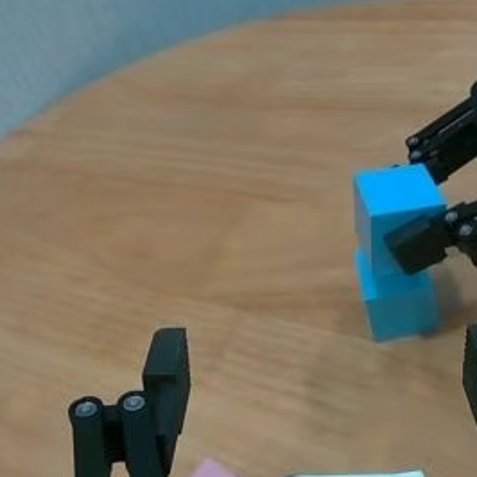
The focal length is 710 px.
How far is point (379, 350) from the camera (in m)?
0.314
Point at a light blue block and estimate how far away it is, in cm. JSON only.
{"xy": [400, 312], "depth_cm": 30.5}
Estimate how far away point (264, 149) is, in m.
0.447
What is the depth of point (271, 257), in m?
0.373
